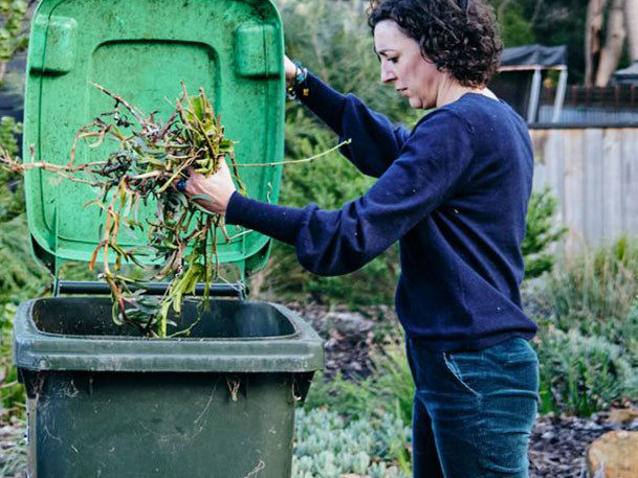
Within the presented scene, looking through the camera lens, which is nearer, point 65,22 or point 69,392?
point 69,392

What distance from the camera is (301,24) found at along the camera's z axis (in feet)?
34.6

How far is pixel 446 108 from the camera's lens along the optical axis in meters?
3.07

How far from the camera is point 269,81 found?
4.05 meters

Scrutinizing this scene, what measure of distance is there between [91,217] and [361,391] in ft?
9.33

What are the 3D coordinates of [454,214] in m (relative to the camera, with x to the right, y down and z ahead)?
(0.27, -0.05, 3.11)

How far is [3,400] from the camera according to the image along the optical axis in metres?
6.23

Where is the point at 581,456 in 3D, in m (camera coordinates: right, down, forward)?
(0.99, 0.83, 6.02)

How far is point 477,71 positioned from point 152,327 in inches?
36.3

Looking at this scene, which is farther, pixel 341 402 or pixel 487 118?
pixel 341 402

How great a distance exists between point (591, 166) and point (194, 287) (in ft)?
24.4

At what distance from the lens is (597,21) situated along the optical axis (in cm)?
3531

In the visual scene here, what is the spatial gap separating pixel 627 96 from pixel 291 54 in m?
13.3

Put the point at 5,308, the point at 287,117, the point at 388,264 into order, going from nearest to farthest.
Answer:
the point at 5,308 → the point at 388,264 → the point at 287,117

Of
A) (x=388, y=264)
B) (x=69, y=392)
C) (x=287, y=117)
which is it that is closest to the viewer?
(x=69, y=392)

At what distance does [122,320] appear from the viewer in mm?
3519

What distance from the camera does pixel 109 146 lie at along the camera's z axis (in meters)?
4.07

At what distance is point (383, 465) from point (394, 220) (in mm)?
2904

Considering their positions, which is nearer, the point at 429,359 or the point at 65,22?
the point at 429,359

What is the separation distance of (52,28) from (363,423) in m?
2.73

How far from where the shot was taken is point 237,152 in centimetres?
406

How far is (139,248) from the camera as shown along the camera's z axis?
3696 millimetres

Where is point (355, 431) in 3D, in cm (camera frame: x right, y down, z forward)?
(14, 76, 618)
